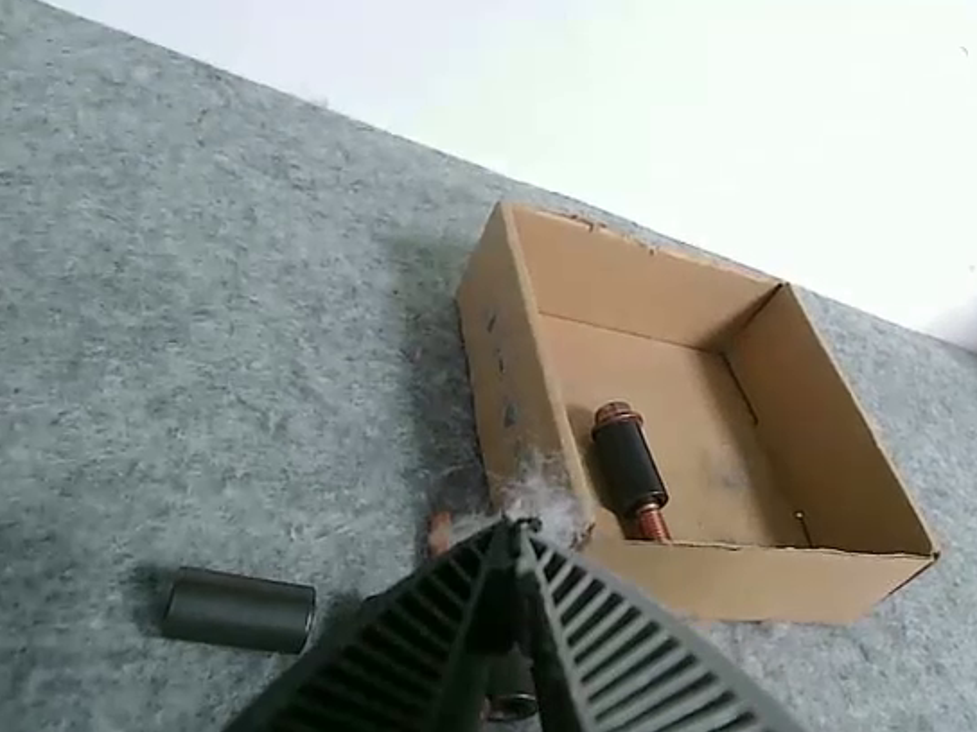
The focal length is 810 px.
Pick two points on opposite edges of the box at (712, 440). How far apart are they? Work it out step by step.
Actual span ≈ 17.5 cm
Edge pixels: (470, 367), (911, 501)
Span in pixels = sqrt((911 - 470)^2 + (501 - 367)^2) = 461 px
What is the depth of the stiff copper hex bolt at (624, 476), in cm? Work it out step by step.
Actual span ≈ 1.9 cm
Edge pixels: (606, 483), (656, 466)
Span in pixels = sqrt((656 - 606)^2 + (483 - 466)^2) = 53 px
Depth = focal length * actual span / span in pixels = 810 * 1.9 / 53 = 29.0 cm
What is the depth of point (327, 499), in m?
0.253
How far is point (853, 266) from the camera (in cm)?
51.4
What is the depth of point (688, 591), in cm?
26.8
